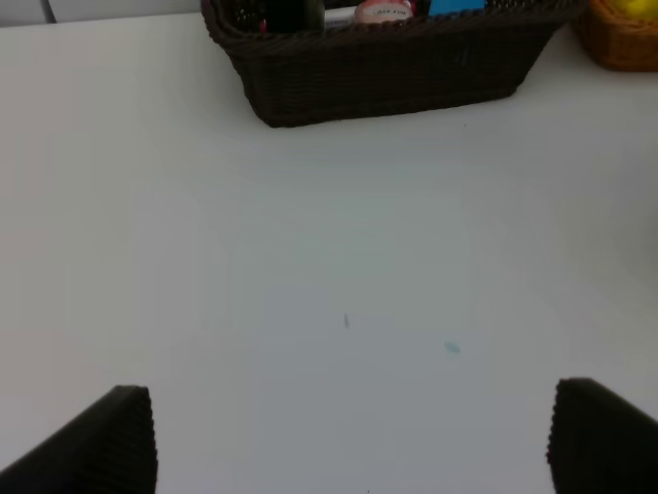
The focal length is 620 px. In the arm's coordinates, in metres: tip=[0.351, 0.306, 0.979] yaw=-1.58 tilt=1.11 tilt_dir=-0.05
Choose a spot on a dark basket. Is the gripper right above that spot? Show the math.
Dark basket: at (391, 72)
Where the gripper would land: below the picture
Gap right in the picture ≈ 0.057 m
Gap up in the picture ≈ 0.361 m
Picture right, in the arm's axes = (cos(yaw), sin(yaw)) = (cos(-1.58), sin(-1.58)) = (-0.009, -1.000)
Picture up, in the arm's axes = (-sin(yaw), cos(yaw)) = (1.000, -0.009)
Move = gap right × picture right + gap up × picture up = 0.057 × (-0.009, -1.000) + 0.361 × (1.000, -0.009) = (0.360, -0.060) m
New position = tip + move = (0.351, 0.306) + (0.360, -0.060) = (0.711, 0.246) m
Length of the move = √(0.360² + (-0.060)²) = 0.365 m
Lined up (within 0.02 m)? 0.365 ≥ 0.02, so no
